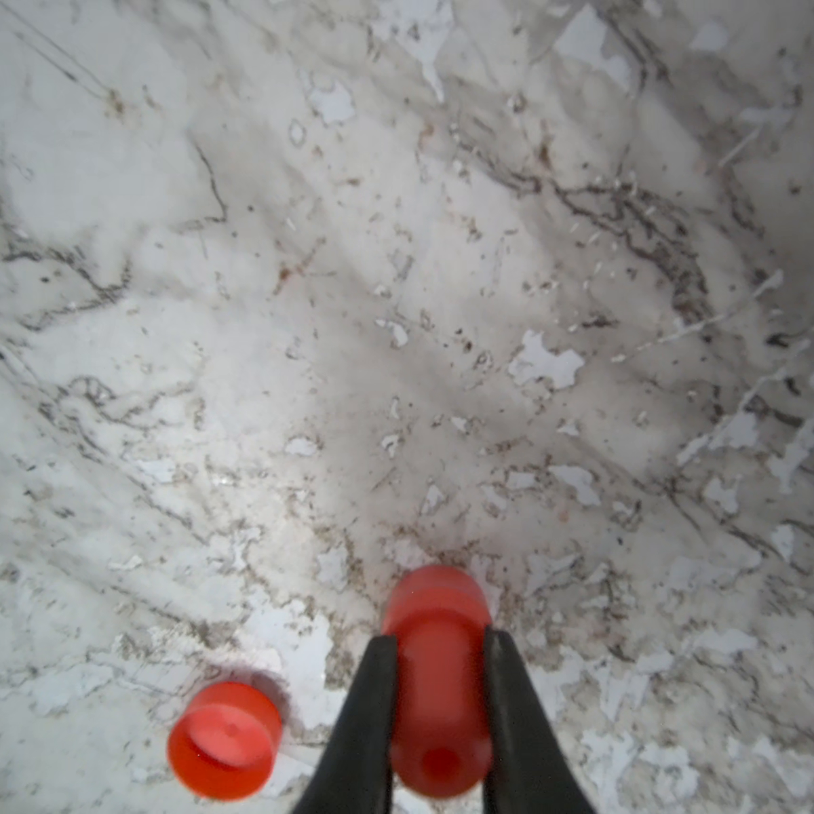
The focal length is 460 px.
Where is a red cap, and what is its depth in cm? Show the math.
Location: (222, 750)
Edge pixels: (174, 726), (276, 755)
Apparent size = sqrt((276 - 174)^2 + (755 - 726)^2) = 106 px
Real size ≈ 2.6 cm
Distance = focal length * real size / apparent size = 460 * 2.6 / 106 = 11.3 cm
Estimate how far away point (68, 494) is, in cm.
10.7
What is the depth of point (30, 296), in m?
0.10
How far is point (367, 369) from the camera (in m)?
0.10
